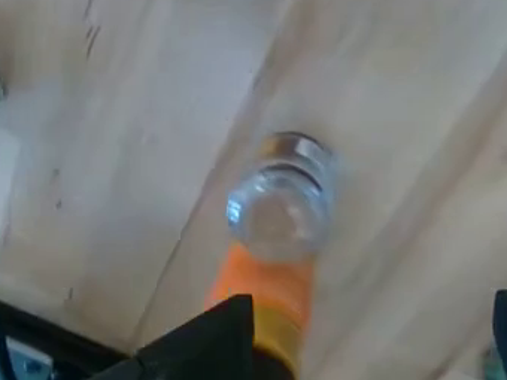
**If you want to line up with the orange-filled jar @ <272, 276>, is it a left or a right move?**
left

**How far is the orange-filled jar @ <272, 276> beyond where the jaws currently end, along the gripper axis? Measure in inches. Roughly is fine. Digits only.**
3

